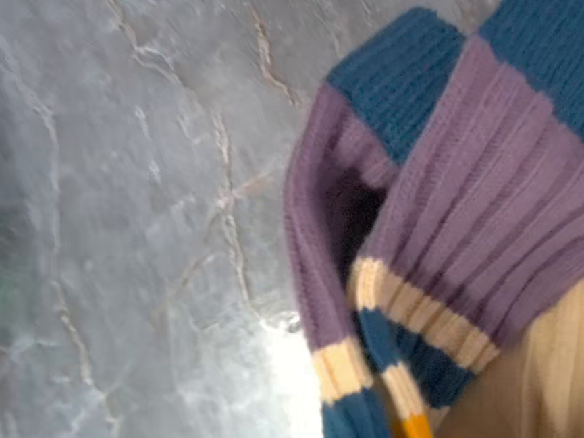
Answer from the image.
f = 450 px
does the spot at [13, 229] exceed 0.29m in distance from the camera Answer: No
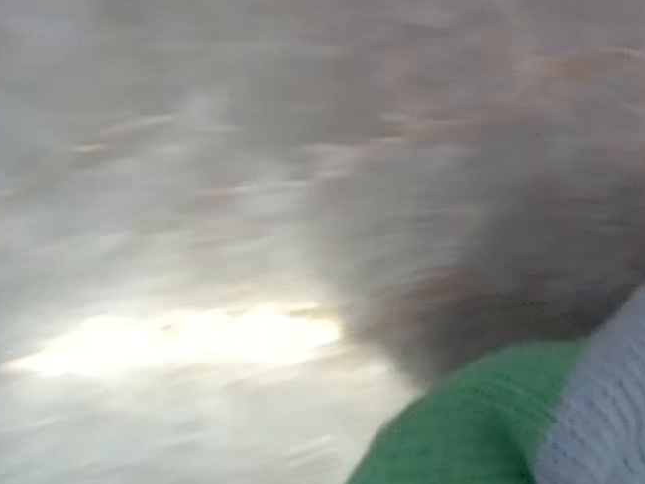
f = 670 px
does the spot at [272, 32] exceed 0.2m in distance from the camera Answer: No
